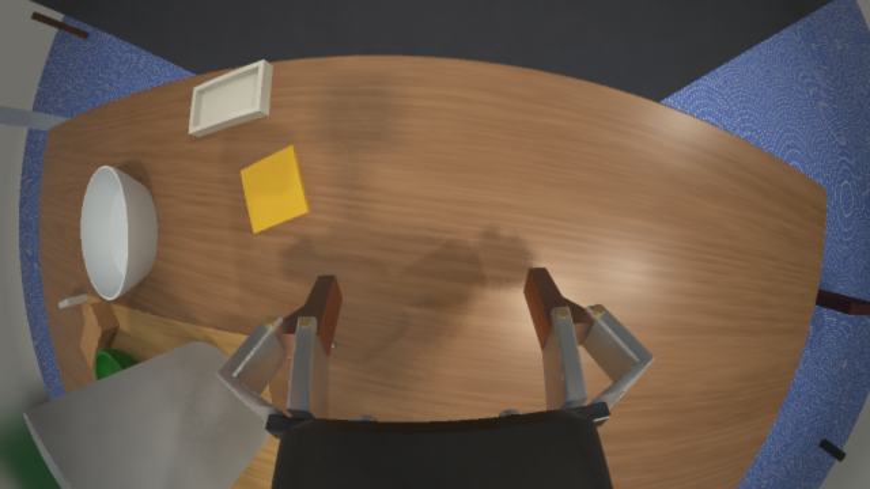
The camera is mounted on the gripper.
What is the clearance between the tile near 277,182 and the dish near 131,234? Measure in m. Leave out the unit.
0.108

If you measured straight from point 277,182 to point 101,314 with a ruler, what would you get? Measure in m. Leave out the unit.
0.290

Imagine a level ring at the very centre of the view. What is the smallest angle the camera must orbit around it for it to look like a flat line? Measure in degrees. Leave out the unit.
83

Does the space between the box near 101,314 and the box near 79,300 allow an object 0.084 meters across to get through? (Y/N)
N

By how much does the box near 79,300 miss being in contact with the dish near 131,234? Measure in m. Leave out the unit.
0.120

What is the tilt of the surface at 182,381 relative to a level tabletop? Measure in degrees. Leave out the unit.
88

